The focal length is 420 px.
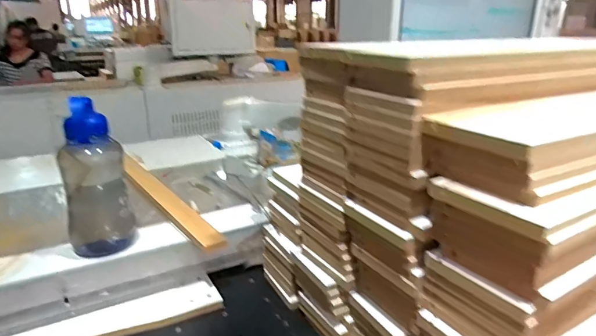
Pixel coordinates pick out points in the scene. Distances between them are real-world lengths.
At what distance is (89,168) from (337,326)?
1.605 ft

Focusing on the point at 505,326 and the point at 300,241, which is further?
the point at 300,241

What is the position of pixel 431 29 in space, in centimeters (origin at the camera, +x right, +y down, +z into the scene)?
(32.8, -34.0, 103.2)

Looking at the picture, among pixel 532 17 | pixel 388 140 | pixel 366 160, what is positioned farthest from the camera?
pixel 532 17

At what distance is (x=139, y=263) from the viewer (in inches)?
30.10

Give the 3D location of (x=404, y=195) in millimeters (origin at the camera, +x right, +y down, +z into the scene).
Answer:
(121, 31, 477)

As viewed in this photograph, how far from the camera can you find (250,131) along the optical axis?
1.404 meters

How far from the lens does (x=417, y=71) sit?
17.09 inches

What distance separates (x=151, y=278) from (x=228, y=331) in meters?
0.182

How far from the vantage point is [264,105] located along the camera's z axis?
1.371m

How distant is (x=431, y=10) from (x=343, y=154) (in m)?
0.641

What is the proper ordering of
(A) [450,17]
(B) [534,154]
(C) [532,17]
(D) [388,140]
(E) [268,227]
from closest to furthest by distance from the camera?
(B) [534,154], (D) [388,140], (E) [268,227], (A) [450,17], (C) [532,17]

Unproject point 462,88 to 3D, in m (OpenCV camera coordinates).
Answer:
(0.185, -0.090, 0.473)

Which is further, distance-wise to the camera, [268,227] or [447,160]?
[268,227]

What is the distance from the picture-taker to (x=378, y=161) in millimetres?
496

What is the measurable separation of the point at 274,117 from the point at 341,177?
84.9 centimetres

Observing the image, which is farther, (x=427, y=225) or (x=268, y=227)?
(x=268, y=227)

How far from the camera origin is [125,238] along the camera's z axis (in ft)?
2.555

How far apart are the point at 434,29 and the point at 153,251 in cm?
82.0

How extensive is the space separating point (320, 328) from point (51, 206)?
835 mm

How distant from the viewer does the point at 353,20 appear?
1.058 meters

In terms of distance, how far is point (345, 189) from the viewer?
57.8cm
